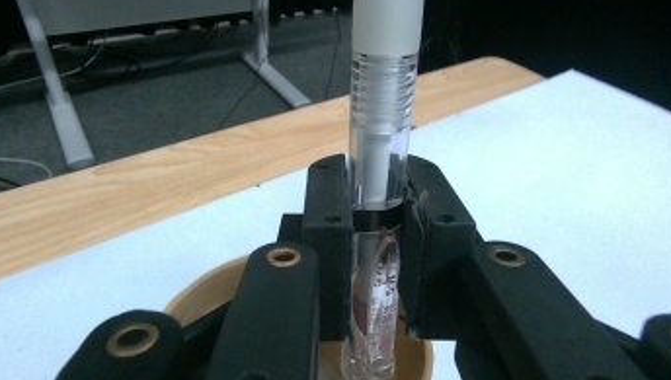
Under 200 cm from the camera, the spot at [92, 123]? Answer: yes
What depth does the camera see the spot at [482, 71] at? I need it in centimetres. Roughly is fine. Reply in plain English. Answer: That's 50 cm.
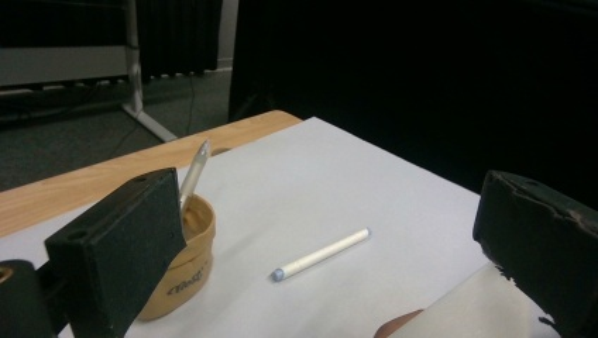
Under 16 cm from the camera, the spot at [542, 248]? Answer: yes
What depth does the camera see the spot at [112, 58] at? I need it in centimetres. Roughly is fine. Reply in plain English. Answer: That's 152 cm.
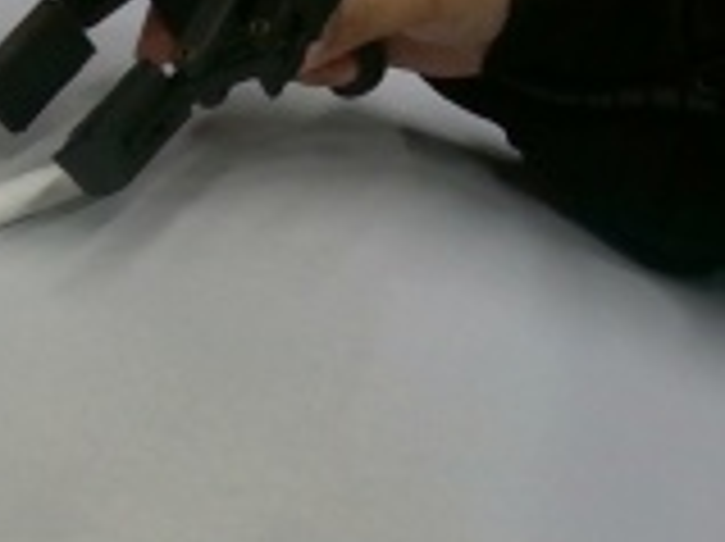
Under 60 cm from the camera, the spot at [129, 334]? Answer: yes
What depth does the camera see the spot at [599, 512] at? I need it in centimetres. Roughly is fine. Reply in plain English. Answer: That's 28 cm.
